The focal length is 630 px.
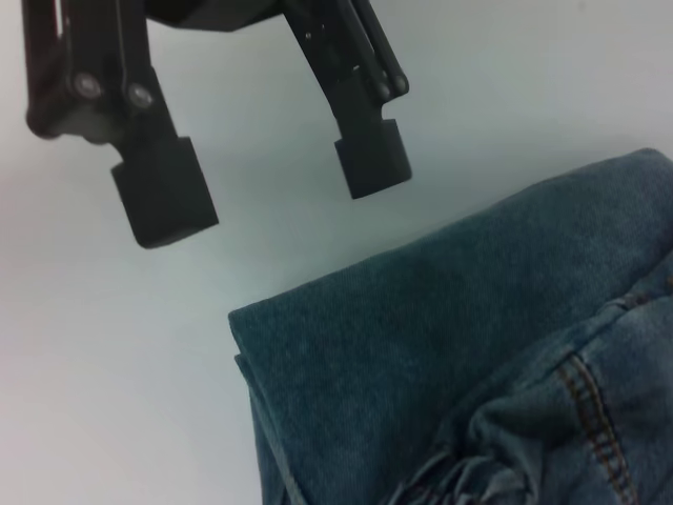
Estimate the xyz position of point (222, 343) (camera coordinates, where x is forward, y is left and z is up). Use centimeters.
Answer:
(27.2, 5.2, -3.8)

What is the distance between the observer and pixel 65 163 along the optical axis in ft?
0.982

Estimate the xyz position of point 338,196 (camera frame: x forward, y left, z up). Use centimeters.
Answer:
(29.9, 0.3, 2.7)

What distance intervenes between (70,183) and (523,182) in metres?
0.211

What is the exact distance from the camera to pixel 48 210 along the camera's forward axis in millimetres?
291

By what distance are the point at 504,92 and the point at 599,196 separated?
0.077 m

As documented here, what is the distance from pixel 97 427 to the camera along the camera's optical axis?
261mm

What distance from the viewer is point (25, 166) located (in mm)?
298

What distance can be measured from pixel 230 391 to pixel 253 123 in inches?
5.08

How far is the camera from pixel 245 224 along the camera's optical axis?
292mm

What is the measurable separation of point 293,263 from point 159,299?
60 mm

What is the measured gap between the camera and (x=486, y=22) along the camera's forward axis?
0.335 metres

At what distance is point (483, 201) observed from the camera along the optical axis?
30.1 centimetres

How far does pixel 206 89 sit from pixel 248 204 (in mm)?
66

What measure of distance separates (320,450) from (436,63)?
201mm

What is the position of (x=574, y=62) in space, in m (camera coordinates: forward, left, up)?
(0.328, -0.118, 0.098)

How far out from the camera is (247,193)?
298mm

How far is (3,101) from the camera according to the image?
309mm
